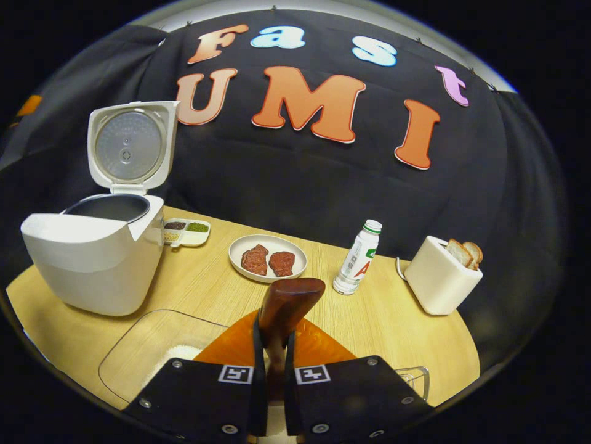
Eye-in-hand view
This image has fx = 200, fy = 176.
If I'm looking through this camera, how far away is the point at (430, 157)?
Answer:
57.2 centimetres
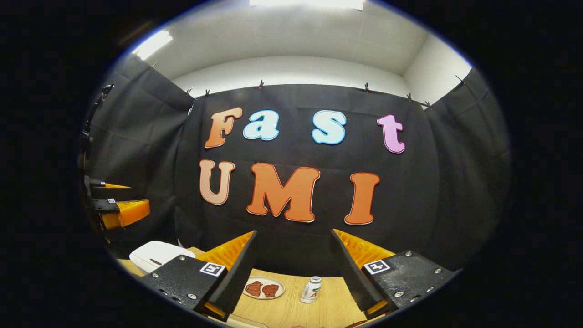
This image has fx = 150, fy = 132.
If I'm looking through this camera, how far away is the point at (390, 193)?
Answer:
62.5 centimetres
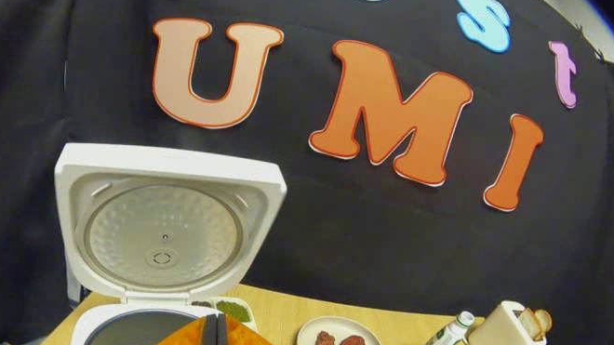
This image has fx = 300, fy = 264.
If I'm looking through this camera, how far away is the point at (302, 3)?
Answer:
60.3 centimetres
